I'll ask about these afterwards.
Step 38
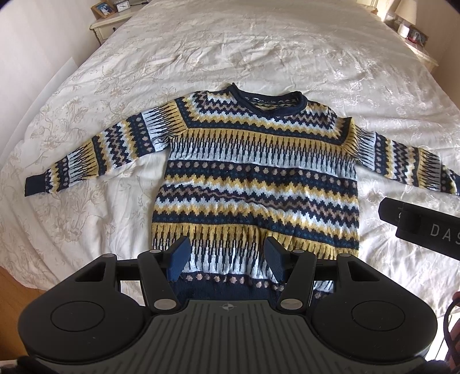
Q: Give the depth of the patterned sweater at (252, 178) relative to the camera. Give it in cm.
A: 40.2
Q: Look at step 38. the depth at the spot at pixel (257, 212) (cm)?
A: 35.1
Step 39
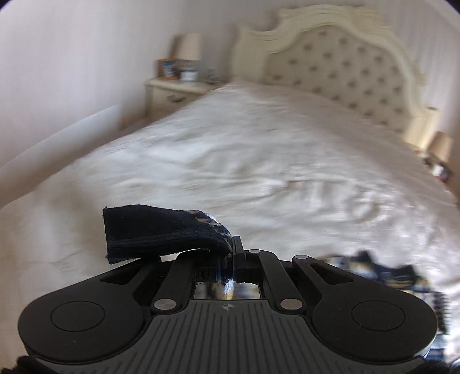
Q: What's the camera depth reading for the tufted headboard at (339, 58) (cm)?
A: 120.3
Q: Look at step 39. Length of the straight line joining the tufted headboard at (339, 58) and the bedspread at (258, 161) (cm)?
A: 131.2
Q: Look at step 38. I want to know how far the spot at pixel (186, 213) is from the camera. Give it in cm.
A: 37.2
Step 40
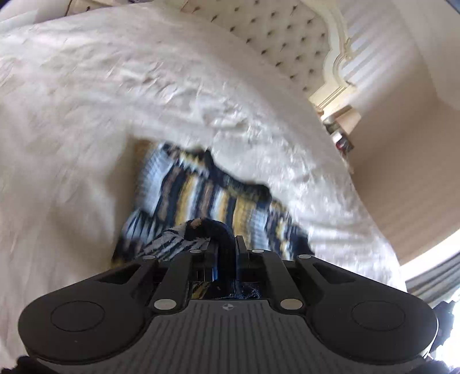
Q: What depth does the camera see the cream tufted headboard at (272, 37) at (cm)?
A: 130.5
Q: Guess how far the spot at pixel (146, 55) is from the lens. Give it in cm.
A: 53.7
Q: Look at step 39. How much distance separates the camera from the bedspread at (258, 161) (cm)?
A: 61.0
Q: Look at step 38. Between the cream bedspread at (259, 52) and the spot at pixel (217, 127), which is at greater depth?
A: cream bedspread at (259, 52)
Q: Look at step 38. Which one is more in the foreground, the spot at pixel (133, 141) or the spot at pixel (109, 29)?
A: spot at pixel (133, 141)
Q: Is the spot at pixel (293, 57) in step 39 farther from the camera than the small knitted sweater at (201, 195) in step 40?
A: yes
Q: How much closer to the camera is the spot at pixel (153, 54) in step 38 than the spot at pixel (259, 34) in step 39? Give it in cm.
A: 67.7
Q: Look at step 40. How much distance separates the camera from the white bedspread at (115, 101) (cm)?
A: 35.3
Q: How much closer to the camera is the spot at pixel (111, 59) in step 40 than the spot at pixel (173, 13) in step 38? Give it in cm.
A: 39.9
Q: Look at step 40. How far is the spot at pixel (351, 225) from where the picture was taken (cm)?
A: 80.4
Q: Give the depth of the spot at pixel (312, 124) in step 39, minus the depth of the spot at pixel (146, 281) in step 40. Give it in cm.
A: 98.4
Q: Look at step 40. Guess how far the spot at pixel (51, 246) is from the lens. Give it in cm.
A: 17.6
